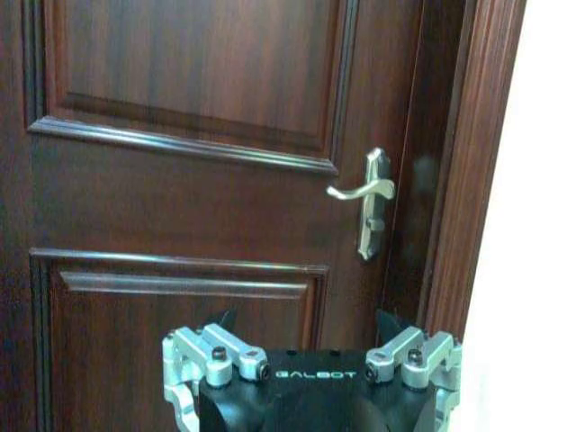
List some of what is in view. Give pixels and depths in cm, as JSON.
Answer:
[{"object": "silver door handle", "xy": [367, 199], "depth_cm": 51.2}, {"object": "door panel", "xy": [179, 180], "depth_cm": 44.9}]

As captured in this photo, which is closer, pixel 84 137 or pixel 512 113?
pixel 84 137

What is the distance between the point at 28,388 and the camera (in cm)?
45.3

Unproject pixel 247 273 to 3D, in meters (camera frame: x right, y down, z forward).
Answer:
(-0.074, 0.068, 0.496)

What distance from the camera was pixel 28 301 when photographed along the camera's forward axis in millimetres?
432

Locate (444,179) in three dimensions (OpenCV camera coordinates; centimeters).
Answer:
(22.9, -4.5, 43.9)

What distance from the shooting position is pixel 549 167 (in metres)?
0.48

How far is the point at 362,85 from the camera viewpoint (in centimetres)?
49.1

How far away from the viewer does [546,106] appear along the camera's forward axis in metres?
0.47

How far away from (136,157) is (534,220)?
647 millimetres

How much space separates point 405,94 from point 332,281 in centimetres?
27.8

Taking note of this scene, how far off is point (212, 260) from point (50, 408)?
1.017 ft

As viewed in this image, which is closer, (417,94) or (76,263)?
(76,263)

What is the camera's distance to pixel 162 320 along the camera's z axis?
478 millimetres

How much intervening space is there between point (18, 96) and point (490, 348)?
0.79m

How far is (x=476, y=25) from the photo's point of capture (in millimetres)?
405

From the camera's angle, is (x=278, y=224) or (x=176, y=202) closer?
(x=176, y=202)

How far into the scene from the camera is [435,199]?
45.3 centimetres
